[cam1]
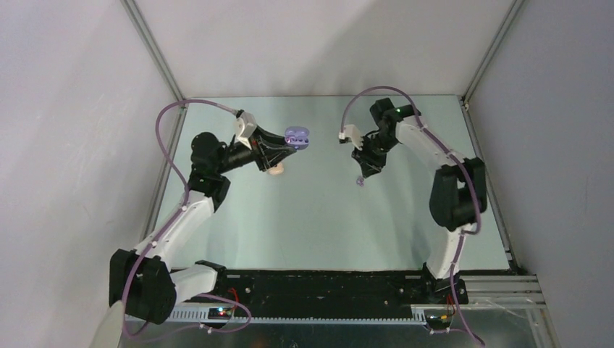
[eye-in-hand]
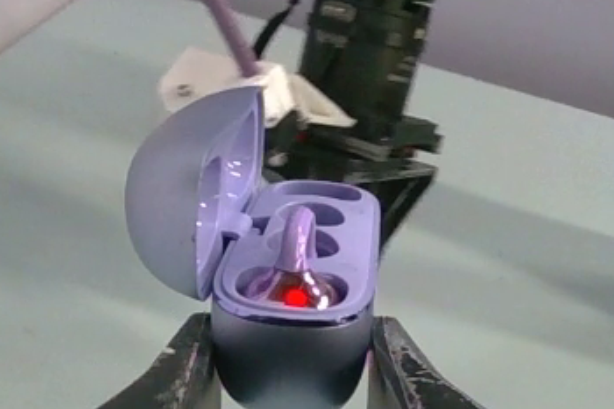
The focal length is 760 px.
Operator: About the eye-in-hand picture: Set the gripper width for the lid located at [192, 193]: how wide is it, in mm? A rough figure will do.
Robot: 21 millimetres
